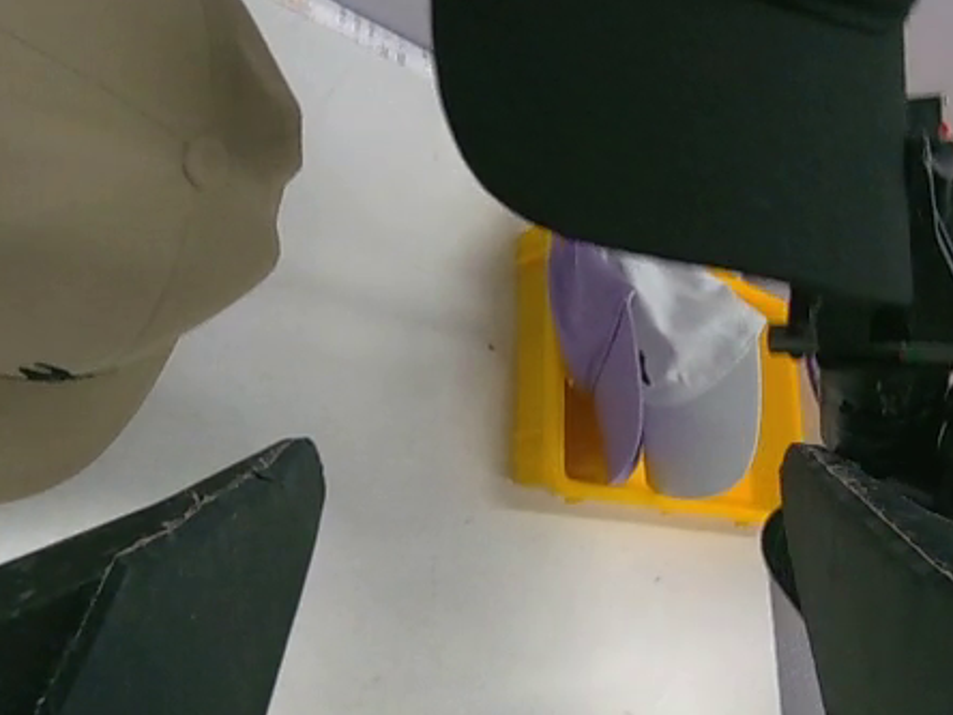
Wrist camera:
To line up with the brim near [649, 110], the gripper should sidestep right.
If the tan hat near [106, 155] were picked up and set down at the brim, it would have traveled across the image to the right.
